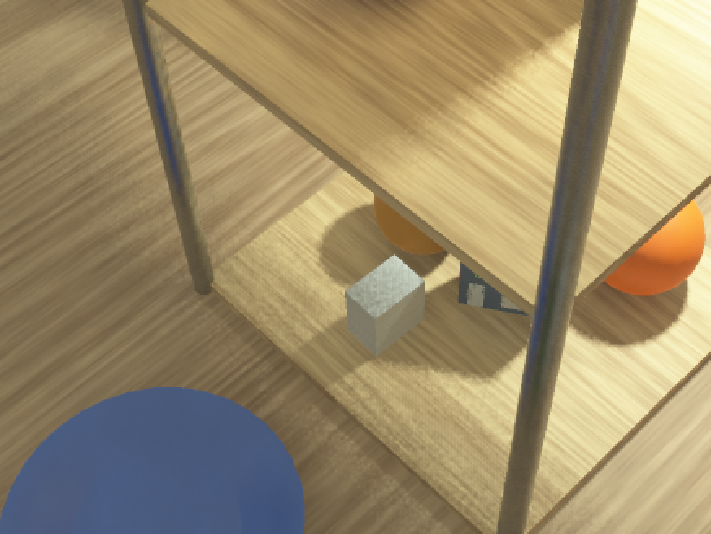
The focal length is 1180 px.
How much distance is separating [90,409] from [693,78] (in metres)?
0.444

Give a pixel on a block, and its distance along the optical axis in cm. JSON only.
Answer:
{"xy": [384, 305], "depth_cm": 79.3}

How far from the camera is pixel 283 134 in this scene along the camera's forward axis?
962 millimetres

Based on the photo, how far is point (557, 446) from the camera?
780 millimetres

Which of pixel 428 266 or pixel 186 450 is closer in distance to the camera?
pixel 186 450

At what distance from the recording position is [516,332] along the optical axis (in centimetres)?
83.3

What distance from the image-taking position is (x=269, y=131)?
965 millimetres

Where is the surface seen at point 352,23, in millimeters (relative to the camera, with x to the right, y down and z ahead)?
(-2, -130, 632)

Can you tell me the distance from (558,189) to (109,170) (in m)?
0.577

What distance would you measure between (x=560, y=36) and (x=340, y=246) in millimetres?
305

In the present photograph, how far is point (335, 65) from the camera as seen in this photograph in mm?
614

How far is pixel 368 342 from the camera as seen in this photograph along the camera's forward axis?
0.821 m

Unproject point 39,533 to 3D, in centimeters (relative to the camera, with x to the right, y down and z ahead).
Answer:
(-20.1, 17.0, 75.4)

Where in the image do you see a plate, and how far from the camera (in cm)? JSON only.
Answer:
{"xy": [148, 521], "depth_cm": 76.5}

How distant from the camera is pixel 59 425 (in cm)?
81.2

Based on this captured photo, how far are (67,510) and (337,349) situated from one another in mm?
211

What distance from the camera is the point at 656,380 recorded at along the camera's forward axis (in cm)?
80.7
